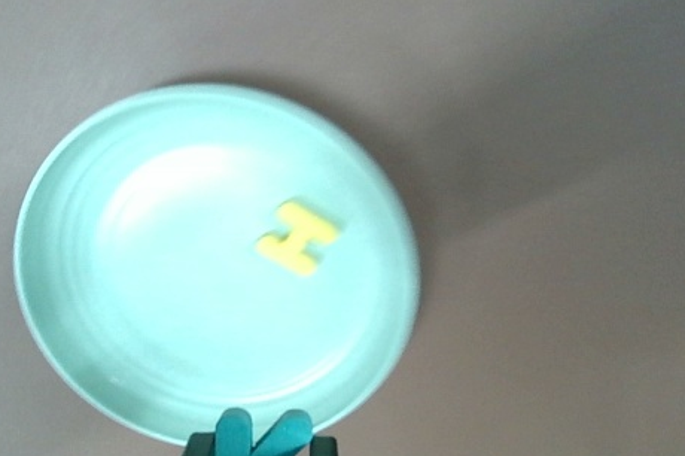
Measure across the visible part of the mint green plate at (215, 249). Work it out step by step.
Actual size ≈ 19.7 cm
Edges: (15, 281), (412, 241)
Apparent size = √((412 - 15)² + (281 - 241)²) = 399 px
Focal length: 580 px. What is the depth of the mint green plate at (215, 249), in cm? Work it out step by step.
Distance = focal length × actual size / apparent size = 580 × 19.7 / 399 = 28.6 cm
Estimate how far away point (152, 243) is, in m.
0.302
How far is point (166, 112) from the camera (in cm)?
26.3
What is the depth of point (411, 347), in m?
0.328
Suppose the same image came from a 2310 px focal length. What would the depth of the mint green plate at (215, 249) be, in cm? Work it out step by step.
Distance = focal length × actual size / apparent size = 2310 × 19.7 / 399 = 114.1 cm
